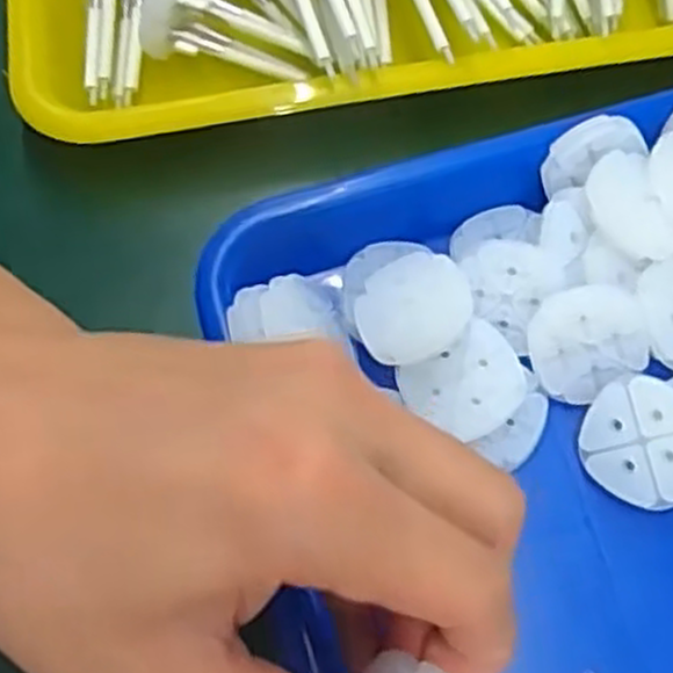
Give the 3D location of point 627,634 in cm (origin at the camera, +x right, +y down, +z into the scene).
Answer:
(8.2, 8.3, 26.2)

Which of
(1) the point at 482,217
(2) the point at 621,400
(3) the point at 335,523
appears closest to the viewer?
(3) the point at 335,523

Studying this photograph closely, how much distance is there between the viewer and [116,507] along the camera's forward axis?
173 mm

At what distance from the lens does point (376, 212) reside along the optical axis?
11.39 inches

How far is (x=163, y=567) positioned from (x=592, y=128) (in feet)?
0.615

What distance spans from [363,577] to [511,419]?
11.7 cm

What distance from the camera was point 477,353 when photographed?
0.893 feet

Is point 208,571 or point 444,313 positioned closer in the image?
point 208,571

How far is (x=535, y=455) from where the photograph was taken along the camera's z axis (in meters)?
0.274

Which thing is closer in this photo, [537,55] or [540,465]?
[540,465]

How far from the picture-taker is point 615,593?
266mm

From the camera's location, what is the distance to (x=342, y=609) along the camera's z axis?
22.9 cm

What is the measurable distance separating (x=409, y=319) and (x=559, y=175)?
0.068m

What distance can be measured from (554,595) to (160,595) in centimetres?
13.3

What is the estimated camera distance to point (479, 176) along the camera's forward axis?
0.289m

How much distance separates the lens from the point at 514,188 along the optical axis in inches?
11.51

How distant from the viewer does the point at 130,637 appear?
0.180 meters

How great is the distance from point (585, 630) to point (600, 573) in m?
0.016

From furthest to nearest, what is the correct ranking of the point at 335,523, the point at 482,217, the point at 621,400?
the point at 482,217
the point at 621,400
the point at 335,523

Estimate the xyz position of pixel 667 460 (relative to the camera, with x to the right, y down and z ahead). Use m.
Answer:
(0.094, 0.035, 0.260)

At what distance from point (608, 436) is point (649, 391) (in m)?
0.018

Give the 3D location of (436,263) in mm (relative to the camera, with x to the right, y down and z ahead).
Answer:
(31, -22, 276)

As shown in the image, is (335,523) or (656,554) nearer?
(335,523)
